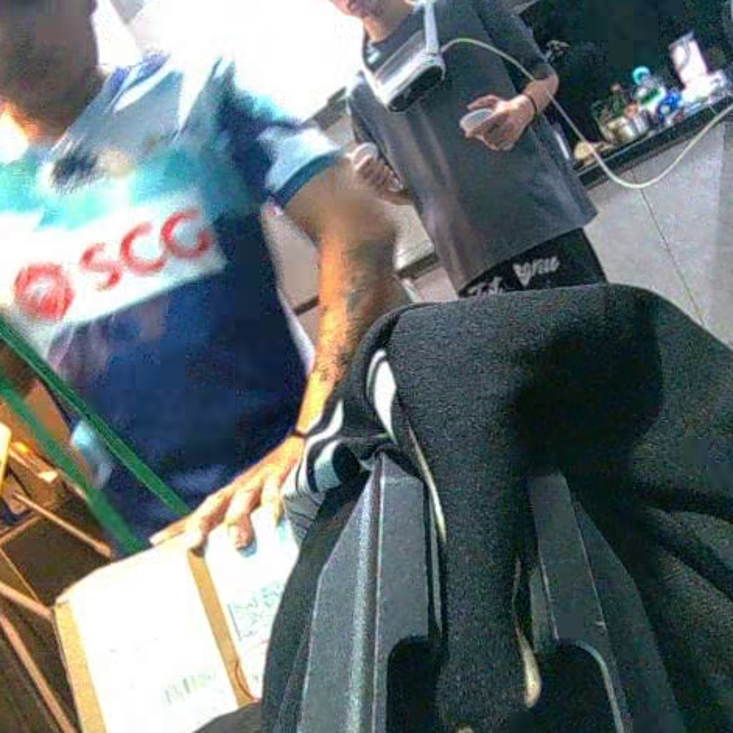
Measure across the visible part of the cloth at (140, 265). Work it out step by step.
Physical size: about 35.1 cm
Edge pixels: (46, 358), (291, 119)
Size in pixels = sqrt((291 - 46)^2 + (358 - 119)^2) = 342 px
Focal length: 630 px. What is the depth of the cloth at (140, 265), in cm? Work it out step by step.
Depth = focal length * physical size / size in pixels = 630 * 35.1 / 342 = 64.7 cm
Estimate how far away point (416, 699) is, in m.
0.07
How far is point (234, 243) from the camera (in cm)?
65.4
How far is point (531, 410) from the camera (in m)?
0.10
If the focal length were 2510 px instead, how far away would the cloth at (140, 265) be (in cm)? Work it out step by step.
Depth = focal length * physical size / size in pixels = 2510 * 35.1 / 342 = 257.6 cm
